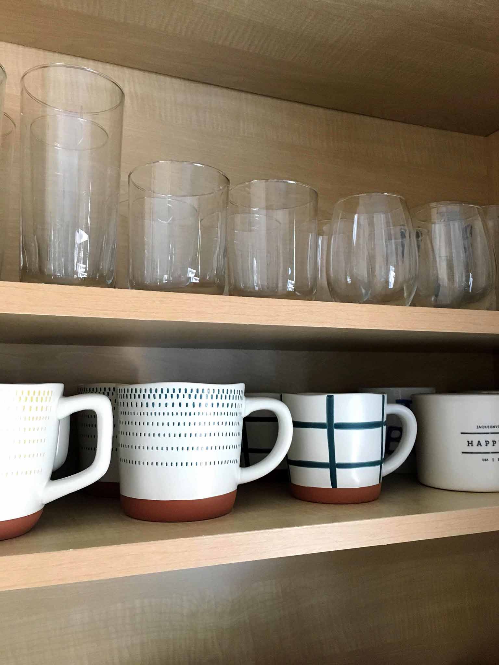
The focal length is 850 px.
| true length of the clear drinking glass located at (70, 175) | 16.1cm. |
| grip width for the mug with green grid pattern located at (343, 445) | 9.6cm. |
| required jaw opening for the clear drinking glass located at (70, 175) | 7.1cm. |
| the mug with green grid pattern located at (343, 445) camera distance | 67.8cm. |
